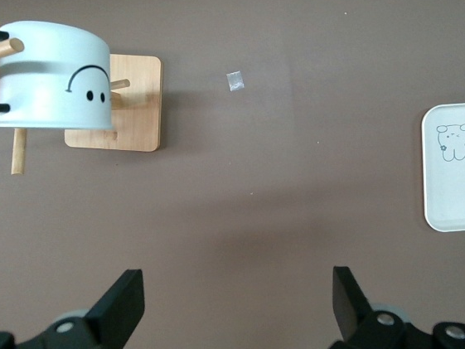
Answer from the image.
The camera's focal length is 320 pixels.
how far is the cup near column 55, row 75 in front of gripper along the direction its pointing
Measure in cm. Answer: 11.6 centimeters
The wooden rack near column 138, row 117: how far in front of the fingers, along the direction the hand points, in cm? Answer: 38.9 centimeters
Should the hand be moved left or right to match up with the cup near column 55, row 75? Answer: left
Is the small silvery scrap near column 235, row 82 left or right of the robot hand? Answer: left
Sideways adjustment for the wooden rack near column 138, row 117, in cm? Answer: left 19.7 centimeters
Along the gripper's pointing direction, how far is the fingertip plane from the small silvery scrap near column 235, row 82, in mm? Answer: 396 millimeters
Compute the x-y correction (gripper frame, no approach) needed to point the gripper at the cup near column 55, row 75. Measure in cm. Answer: left 16.4 centimeters; up 11.9 centimeters
